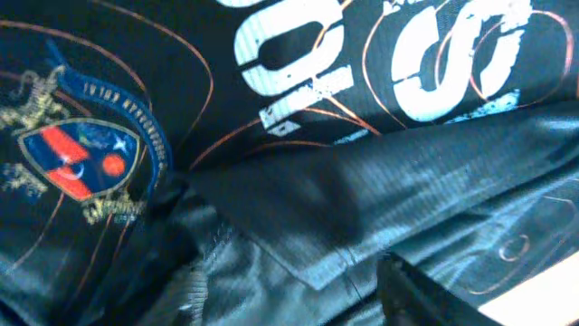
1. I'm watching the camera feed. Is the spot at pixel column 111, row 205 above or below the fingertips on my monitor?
above
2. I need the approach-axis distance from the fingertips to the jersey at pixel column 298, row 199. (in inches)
0.3 inches
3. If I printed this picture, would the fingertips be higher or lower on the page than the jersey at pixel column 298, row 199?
lower
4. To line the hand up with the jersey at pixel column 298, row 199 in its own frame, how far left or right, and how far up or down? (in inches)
right: 0.1 inches; up: 0.8 inches
